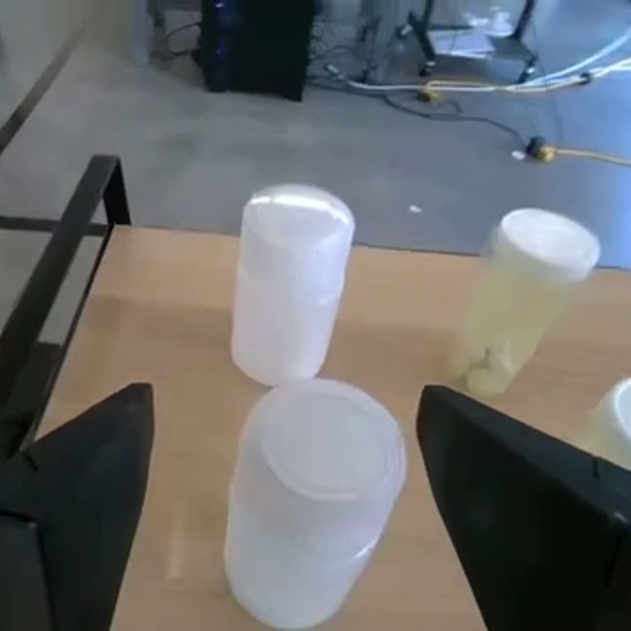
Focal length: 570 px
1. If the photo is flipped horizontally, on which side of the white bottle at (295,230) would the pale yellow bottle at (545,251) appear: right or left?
left
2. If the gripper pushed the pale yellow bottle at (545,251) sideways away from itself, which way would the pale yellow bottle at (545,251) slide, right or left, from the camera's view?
right
